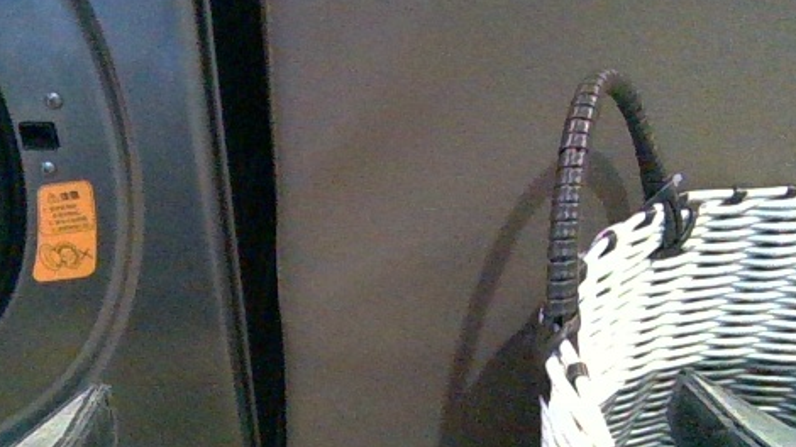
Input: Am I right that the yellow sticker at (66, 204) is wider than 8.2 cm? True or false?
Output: false
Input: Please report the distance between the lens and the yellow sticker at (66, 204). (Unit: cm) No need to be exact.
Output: 36 cm
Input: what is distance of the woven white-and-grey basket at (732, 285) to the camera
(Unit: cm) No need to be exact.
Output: 39 cm
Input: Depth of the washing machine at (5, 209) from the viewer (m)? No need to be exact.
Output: 0.37 m
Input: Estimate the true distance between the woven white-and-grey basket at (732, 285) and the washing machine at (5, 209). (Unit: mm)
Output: 413 mm
